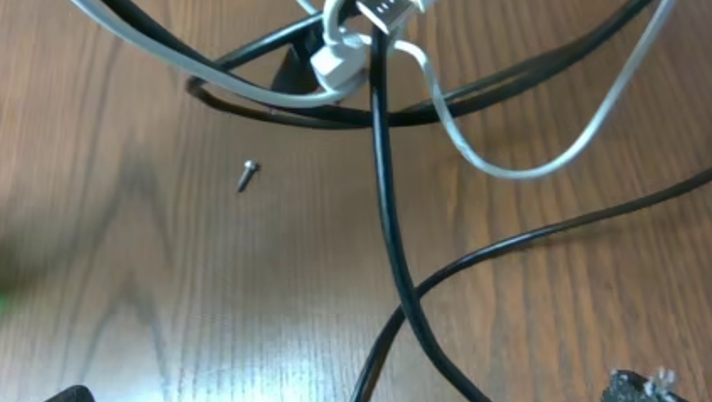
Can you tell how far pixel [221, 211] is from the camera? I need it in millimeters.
365mm or so.
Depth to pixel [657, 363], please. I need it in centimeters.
Roughly 26cm from the viewpoint.
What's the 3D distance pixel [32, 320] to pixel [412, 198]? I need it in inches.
About 11in.
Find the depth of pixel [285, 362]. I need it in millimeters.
Somewhere near 310mm.
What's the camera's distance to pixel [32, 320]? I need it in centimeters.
I'd estimate 37cm.
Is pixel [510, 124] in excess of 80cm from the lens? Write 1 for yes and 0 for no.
0
